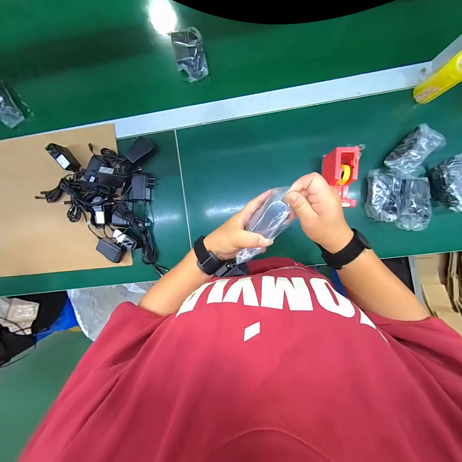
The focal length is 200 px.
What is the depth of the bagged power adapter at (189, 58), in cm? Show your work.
Opposite edges: (184, 29), (196, 81)
Actual size: about 13.7 cm
Apparent size = sqrt((196 - 184)^2 + (81 - 29)^2) = 53 px
Depth = focal length * actual size / apparent size = 200 * 13.7 / 53 = 51.7 cm
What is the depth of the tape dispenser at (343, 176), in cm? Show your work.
Opposite edges: (349, 146), (344, 207)
Actual size: about 14.1 cm
Apparent size = sqrt((349 - 344)^2 + (207 - 146)^2) = 61 px
Depth = focal length * actual size / apparent size = 200 * 14.1 / 61 = 46.2 cm
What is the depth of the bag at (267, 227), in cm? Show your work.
Opposite edges: (289, 188), (235, 261)
Actual size: about 13.1 cm
Apparent size = sqrt((289 - 235)^2 + (261 - 188)^2) = 91 px
Depth = focal length * actual size / apparent size = 200 * 13.1 / 91 = 28.8 cm
